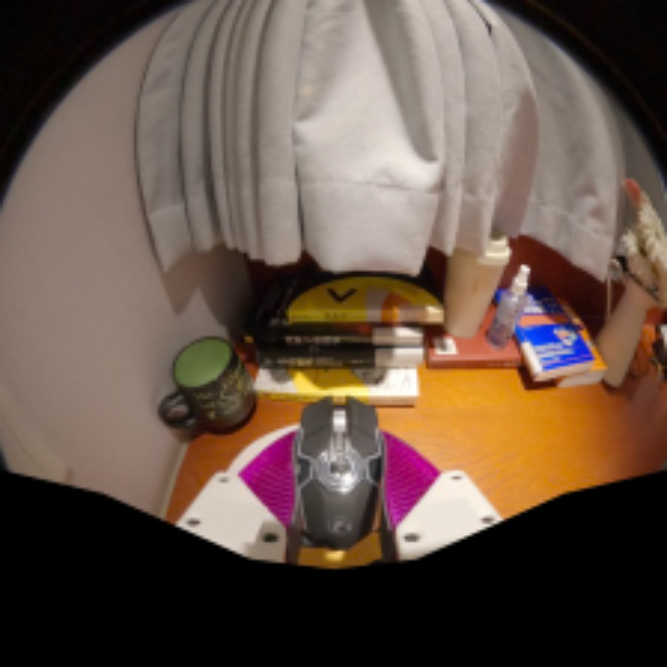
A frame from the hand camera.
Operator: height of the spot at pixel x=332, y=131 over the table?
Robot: Its height is 304 mm.
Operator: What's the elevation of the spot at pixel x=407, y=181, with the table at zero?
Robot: It's 264 mm up.
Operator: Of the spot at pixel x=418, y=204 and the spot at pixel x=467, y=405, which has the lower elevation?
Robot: The spot at pixel x=467, y=405 is lower.
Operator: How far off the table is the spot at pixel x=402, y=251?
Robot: It's 211 mm up.
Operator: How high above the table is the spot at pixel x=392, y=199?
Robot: Its height is 250 mm.
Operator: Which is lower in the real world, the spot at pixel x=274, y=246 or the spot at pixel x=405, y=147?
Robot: The spot at pixel x=274, y=246 is lower.
